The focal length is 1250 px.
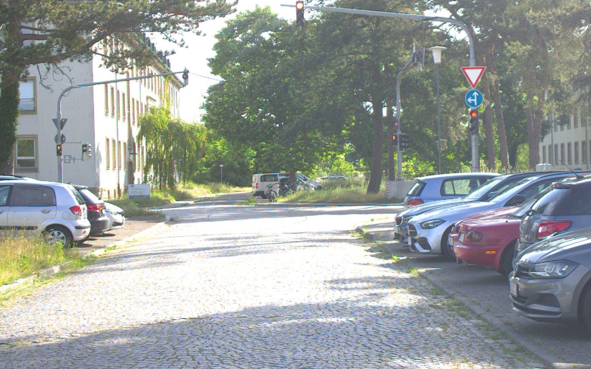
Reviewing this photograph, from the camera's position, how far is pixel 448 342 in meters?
11.4

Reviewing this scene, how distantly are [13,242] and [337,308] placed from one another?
1034 cm

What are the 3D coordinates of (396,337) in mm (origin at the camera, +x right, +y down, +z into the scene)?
(956, 1430, 11740)

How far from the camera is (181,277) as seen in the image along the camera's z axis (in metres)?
18.5

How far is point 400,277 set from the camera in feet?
61.7

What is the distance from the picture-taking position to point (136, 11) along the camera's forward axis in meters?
42.1

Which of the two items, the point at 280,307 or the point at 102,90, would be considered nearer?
the point at 280,307

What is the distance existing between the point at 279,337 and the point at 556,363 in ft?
8.84

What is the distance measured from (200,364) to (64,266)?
12031 mm

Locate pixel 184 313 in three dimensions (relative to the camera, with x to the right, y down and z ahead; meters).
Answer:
(-1.23, 1.42, 13.81)

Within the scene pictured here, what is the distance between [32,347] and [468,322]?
4698 mm

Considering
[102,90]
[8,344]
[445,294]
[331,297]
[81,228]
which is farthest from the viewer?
[102,90]

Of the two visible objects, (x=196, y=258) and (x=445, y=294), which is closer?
(x=445, y=294)

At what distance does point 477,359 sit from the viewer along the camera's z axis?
10.5 meters

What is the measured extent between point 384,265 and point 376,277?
9.37ft

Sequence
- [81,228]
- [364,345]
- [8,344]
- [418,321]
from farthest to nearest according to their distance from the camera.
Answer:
[81,228]
[418,321]
[8,344]
[364,345]

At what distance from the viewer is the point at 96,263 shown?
23.2 m

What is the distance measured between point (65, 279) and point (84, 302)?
13.7 ft

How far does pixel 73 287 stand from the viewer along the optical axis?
1796 centimetres

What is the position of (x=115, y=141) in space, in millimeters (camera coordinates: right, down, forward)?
(-11357, -2680, 78855)

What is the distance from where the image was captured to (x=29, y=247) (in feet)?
74.6

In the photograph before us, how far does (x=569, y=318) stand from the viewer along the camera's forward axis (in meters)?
11.2

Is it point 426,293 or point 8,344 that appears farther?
point 426,293
